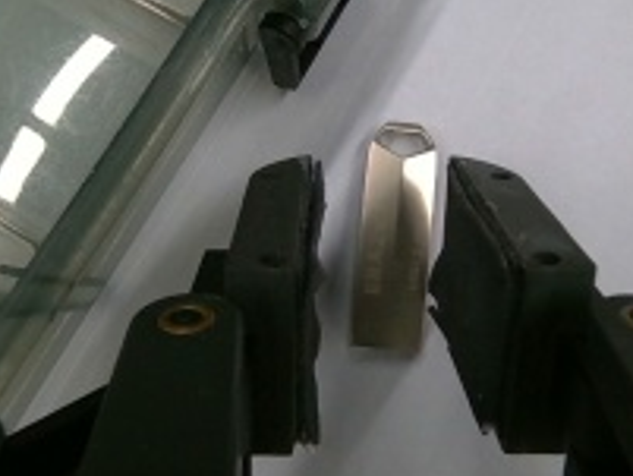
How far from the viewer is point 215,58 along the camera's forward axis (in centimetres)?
8.5

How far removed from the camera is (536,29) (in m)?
0.123

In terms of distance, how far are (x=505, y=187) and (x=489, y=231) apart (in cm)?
1.0

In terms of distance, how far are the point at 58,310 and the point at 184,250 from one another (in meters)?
0.030

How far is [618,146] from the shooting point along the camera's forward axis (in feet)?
0.398

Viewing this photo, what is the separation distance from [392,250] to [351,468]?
0.120ft

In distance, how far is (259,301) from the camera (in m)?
0.071

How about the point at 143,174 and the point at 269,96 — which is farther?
the point at 269,96

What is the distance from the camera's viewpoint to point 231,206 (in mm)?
117

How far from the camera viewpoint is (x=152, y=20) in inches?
4.70

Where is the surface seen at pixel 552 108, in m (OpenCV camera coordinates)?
(0.043, -0.023, 0.121)

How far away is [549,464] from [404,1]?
85 millimetres

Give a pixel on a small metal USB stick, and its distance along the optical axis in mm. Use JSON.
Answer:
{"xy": [395, 247], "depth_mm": 110}

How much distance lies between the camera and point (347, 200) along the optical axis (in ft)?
0.388

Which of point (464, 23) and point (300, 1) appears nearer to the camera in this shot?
point (300, 1)

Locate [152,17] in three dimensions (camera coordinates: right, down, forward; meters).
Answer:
(-0.029, -0.039, 0.119)

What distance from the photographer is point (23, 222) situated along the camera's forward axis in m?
0.115
